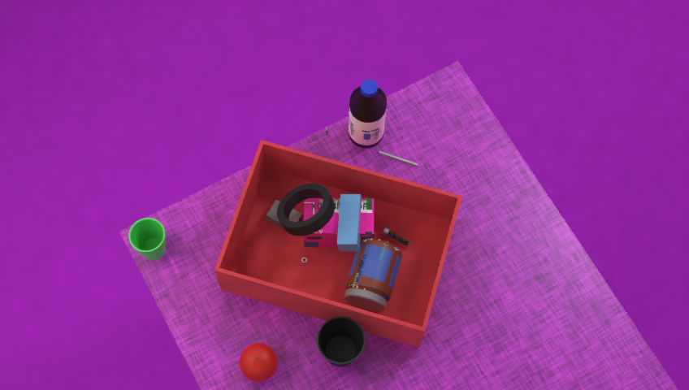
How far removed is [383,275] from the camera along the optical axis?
6.385ft

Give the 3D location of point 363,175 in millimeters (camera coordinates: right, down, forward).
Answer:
(35, -35, 1993)

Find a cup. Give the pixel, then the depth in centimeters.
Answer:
(148,238), 204.4 centimeters

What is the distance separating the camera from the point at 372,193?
81.17 inches

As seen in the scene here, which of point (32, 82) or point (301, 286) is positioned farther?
point (32, 82)

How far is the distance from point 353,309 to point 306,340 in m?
0.148

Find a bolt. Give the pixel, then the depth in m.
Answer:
[393,236], 2.042 m

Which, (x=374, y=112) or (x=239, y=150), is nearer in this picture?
(x=374, y=112)

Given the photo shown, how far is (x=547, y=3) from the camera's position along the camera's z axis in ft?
9.999

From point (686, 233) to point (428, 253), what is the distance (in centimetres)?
104.9

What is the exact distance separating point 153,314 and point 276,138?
0.561m

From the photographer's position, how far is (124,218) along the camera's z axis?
2.805 metres

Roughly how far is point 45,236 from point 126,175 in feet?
0.839

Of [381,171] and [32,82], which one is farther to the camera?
[32,82]

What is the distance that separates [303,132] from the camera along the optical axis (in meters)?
2.898

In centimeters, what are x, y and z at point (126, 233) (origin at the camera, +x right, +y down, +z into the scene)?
(-41.0, 7.3, 205.5)

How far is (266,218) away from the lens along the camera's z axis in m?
2.058

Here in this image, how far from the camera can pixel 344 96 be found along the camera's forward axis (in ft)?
9.636

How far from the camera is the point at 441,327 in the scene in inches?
78.61
